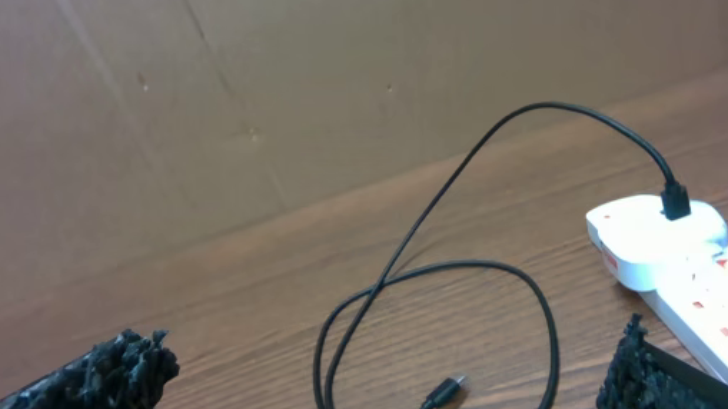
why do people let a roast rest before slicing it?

resting lets the juices settle back into the meat so fewer run out when you cut it.

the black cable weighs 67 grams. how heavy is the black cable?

67 grams

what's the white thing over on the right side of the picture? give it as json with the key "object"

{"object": "power strip with a plug-in adapter"}

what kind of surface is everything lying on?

it's all on a brown wooden-looking surface.

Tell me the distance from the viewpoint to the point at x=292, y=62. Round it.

0.58 metres.

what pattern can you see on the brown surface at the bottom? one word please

woodgrain

